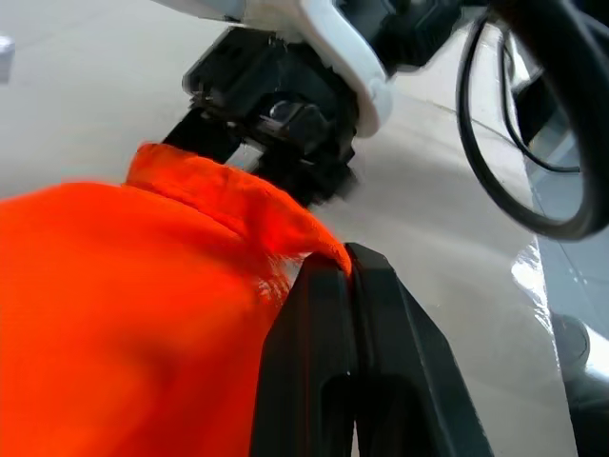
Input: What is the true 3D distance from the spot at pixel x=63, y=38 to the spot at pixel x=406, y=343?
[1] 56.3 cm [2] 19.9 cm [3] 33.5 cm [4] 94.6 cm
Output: 3
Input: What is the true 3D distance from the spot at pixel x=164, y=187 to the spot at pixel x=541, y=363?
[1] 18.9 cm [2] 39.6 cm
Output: 1
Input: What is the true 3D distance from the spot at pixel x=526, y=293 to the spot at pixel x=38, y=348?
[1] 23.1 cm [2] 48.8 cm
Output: 1
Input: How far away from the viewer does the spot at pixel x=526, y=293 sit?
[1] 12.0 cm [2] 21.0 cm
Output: 2
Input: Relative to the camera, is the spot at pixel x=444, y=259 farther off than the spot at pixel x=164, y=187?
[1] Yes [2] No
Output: 1
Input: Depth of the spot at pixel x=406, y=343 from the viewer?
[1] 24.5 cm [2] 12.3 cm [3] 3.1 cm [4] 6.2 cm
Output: 4
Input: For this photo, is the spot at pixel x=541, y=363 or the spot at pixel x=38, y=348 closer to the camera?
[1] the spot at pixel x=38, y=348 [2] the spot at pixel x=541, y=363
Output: 1
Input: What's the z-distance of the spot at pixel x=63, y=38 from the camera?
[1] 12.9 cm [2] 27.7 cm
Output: 2
